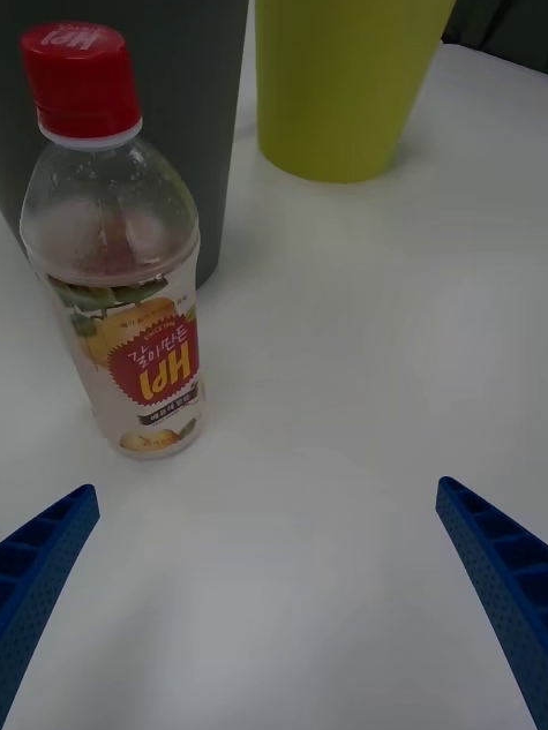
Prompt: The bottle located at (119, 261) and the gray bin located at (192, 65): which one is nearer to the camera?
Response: the bottle

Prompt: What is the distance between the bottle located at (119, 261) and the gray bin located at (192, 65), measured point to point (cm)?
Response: 12.8cm

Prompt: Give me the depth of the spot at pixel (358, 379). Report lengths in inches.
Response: 13.3in

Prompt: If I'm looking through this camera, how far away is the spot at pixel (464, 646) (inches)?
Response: 9.5in

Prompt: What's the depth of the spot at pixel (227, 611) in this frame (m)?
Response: 0.240m

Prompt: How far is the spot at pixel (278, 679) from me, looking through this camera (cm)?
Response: 22.5cm

